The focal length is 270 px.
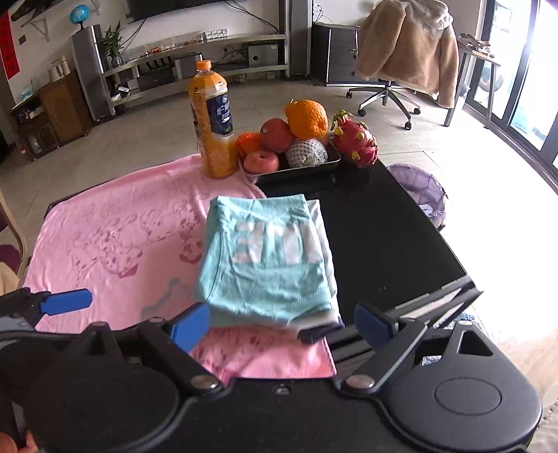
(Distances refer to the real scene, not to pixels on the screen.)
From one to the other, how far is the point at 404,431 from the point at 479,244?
4.066 feet

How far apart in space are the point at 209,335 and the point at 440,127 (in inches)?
78.79

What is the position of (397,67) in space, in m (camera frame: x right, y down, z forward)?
(0.653, -0.902, 1.190)

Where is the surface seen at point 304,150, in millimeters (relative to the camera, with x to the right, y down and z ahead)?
(57, -172, 587)

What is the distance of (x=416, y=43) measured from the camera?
1.06 m

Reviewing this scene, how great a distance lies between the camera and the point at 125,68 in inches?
64.83

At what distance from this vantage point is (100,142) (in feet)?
5.51

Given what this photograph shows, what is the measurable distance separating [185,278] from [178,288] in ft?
0.08

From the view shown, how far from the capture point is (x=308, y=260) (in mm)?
427

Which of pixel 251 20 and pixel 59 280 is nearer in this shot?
pixel 59 280

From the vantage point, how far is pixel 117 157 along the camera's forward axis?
1.48 m

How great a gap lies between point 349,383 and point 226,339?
1.254ft

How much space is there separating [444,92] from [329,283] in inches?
60.93

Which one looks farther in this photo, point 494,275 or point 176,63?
point 176,63

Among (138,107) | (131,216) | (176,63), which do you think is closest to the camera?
(131,216)

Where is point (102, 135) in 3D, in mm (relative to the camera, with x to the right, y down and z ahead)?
(-1449, -772, 1755)

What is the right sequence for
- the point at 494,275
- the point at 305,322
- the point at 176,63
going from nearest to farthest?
the point at 305,322
the point at 494,275
the point at 176,63

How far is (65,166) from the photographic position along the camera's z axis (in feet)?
4.97

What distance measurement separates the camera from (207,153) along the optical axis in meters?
0.58

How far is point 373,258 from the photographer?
47.8cm

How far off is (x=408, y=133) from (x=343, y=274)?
4.811 feet

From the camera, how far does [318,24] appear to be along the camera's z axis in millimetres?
1778

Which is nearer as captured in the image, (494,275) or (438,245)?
(438,245)
